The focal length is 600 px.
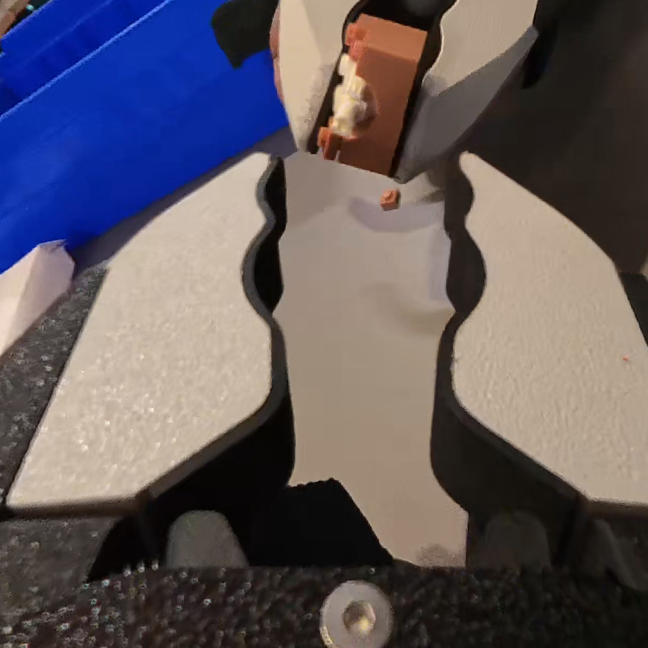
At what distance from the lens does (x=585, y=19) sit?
25.3 cm

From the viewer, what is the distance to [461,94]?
14.1cm

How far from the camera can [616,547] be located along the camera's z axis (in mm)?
61

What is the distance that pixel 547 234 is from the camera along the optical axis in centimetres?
9.7

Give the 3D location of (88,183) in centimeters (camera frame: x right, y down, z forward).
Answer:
(-14.8, -9.5, 38.1)

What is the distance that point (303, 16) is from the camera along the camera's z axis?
0.143m

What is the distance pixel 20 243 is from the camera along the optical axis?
0.420 m

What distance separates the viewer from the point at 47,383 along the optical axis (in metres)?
0.079

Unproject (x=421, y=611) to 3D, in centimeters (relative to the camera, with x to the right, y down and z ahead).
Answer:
(0.9, 2.2, 5.5)

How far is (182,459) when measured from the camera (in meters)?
0.071

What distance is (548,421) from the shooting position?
0.071 m
